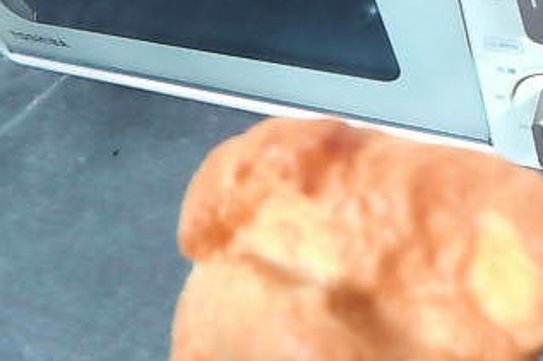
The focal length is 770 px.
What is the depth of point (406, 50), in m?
0.297
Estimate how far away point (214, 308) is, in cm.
9.4
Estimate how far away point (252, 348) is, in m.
0.088
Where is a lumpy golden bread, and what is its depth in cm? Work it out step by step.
Position in the image: (379, 307)
Endpoints: (170, 356), (542, 356)
Apparent size = 542 - 170 = 372 px
True size ≈ 4.7 cm
Distance = focal length * true size / apparent size = 770 * 4.7 / 372 = 9.7 cm
